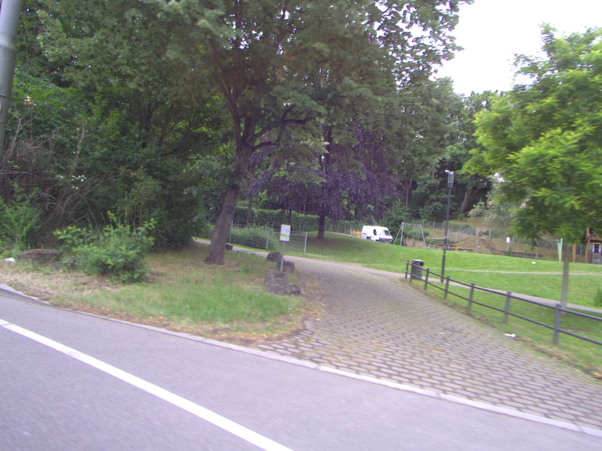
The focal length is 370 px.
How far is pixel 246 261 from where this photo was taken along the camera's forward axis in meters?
14.0

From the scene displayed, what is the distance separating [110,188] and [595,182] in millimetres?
13071

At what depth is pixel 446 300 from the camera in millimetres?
10787

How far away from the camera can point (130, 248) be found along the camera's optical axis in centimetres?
713

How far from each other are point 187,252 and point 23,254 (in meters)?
6.01

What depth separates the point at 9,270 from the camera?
268 inches

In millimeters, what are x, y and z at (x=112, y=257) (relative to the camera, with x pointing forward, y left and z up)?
(6817, 3454, -567)

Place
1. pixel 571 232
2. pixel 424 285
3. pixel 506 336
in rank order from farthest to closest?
pixel 424 285 → pixel 571 232 → pixel 506 336

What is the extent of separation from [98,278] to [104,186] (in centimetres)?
568

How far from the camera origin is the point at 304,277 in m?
12.4

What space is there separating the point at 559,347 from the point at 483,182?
2062 inches

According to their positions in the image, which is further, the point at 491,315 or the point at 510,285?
the point at 510,285

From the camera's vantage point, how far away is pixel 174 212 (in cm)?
1330

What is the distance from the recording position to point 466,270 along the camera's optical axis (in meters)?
22.3

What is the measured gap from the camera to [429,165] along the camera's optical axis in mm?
9720

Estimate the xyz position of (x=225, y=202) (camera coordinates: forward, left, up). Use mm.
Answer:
(11476, 2325, 694)

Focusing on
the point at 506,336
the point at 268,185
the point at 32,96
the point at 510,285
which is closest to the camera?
the point at 506,336

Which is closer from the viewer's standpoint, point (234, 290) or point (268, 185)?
point (234, 290)

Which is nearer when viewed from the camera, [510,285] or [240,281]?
[240,281]

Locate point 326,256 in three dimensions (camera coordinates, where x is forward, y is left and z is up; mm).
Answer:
(24519, -1667, -1958)

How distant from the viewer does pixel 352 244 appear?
1102 inches

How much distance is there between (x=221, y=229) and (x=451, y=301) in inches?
282

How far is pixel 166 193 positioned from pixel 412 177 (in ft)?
25.5
